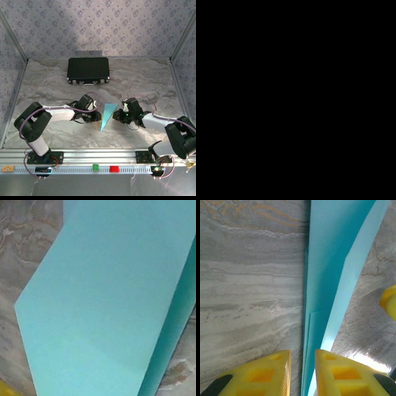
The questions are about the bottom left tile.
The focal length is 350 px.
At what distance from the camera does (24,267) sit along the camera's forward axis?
17.9cm

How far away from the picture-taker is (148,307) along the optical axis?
4.45 inches

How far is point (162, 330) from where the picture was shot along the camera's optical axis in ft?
0.37

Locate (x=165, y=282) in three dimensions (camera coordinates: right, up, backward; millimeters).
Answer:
(21, 5, -108)

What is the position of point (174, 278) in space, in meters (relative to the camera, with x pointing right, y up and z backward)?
(0.023, 0.006, -0.106)

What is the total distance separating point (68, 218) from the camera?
135 millimetres

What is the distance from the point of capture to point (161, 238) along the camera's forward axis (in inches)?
4.24

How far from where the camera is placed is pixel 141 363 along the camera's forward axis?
116 millimetres

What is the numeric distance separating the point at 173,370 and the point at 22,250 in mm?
101

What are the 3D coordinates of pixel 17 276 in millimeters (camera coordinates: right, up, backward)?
(-40, 10, -186)

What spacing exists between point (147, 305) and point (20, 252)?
9.0cm

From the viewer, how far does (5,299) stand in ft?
0.66

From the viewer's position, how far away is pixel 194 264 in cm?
10.1

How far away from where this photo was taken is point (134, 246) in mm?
115

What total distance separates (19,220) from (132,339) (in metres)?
0.09
